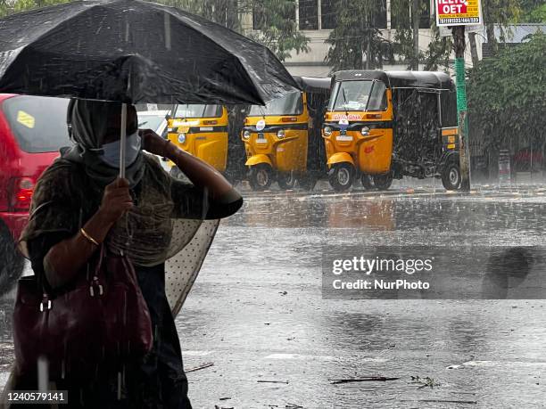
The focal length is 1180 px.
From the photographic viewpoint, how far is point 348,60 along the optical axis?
43.5 meters

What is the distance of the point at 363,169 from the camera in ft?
84.7

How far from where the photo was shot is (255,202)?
2181 cm

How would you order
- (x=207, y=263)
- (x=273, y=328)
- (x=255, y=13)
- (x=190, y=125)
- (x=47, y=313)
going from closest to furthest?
(x=47, y=313), (x=273, y=328), (x=207, y=263), (x=190, y=125), (x=255, y=13)

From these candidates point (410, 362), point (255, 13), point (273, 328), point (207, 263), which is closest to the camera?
point (410, 362)

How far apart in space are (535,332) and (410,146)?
1886 cm

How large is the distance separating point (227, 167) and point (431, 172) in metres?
5.02

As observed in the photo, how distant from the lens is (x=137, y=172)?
3.89 m

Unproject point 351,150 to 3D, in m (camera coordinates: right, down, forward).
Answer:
(1.70, -1.18, 25.62)

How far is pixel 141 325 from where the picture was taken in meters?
3.59

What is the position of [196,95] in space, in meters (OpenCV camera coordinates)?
(-0.25, -0.35, 3.84)

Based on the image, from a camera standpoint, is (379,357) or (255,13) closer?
(379,357)

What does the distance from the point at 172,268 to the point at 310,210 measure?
49.6ft

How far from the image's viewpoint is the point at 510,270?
11.7 m

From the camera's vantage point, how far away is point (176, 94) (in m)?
3.74

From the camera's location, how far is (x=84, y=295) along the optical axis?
3508 millimetres

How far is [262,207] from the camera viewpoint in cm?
2050

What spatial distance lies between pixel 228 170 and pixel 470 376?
2192 centimetres

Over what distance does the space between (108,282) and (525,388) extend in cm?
360

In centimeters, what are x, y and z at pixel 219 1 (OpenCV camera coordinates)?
(-172, -659, 3825)

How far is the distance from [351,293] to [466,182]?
16117 millimetres

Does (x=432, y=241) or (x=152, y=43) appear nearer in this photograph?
(x=152, y=43)
